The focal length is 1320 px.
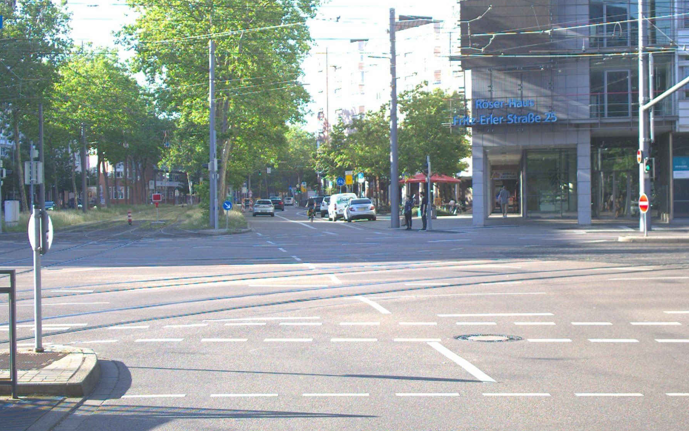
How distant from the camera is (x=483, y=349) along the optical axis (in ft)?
44.0

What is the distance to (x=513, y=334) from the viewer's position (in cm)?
1496

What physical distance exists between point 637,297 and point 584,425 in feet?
36.0

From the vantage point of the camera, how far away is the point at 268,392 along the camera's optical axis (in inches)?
414

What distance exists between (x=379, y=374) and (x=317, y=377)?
0.58 metres

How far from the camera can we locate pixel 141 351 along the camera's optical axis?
1321 centimetres

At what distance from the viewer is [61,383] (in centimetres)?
1023

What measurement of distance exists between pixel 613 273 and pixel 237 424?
1800 centimetres

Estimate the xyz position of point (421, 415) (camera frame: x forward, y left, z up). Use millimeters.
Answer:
(9344, -547, -1405)

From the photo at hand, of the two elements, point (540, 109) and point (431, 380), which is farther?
point (540, 109)

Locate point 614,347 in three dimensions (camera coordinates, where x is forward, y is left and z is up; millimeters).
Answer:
(13683, -2806, -1362)

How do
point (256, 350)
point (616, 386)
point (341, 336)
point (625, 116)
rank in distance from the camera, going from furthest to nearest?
point (625, 116), point (341, 336), point (256, 350), point (616, 386)

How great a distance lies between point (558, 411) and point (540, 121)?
53.9 m

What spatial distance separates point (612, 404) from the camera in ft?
32.6

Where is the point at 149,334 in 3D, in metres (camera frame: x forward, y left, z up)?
(15.17, 2.25, -1.36)

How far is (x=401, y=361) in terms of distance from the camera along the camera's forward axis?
12452 mm

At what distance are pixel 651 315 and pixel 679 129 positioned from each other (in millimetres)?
46521

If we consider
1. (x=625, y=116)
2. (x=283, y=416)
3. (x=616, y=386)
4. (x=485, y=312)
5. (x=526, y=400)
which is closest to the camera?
(x=283, y=416)

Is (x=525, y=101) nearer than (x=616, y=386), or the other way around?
(x=616, y=386)

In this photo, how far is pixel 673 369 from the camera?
12.1 m

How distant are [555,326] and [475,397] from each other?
19.4ft

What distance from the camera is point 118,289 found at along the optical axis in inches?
909

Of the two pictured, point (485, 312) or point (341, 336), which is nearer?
point (341, 336)
